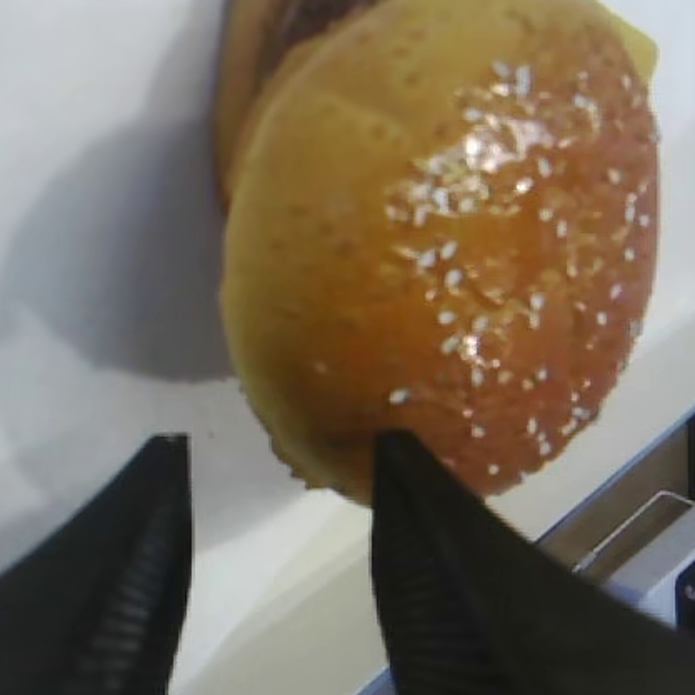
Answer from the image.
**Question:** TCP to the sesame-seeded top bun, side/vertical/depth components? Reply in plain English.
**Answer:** In the tool frame, the sesame-seeded top bun is offset from the fingertips by 2.4 cm to the right, 4.3 cm up and 0.7 cm forward.

